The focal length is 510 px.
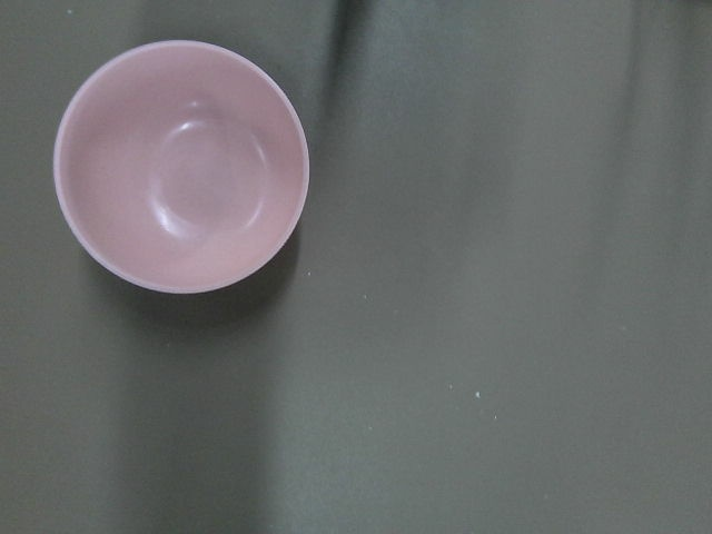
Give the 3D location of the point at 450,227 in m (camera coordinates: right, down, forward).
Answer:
(0.061, -0.025, 0.341)

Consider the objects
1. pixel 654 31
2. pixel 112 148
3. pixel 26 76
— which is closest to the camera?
pixel 112 148

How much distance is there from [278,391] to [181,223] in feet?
0.408

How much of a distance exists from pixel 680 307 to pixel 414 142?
0.213 meters

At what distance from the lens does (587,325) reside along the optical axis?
34.6 cm

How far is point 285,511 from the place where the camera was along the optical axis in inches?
13.07

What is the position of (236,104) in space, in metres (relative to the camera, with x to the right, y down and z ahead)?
(-0.075, -0.100, 0.318)

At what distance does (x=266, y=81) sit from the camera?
0.286 m

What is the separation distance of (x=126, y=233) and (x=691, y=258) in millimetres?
368

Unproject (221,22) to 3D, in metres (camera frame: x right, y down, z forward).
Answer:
(-0.088, -0.158, 0.335)

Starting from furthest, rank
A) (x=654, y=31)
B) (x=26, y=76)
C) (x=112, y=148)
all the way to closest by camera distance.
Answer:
1. (x=654, y=31)
2. (x=26, y=76)
3. (x=112, y=148)

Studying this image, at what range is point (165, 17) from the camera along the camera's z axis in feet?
1.091

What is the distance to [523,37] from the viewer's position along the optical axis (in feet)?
1.129

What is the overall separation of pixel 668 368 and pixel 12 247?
43.8cm

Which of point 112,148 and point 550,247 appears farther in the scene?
point 550,247

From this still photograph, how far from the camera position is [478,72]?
34.3 cm

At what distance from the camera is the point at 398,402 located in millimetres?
338

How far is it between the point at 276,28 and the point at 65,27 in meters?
0.134

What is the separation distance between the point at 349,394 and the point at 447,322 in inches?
3.15

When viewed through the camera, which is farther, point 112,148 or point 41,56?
point 41,56

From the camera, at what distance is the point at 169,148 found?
32.7cm

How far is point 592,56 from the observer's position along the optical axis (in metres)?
0.347
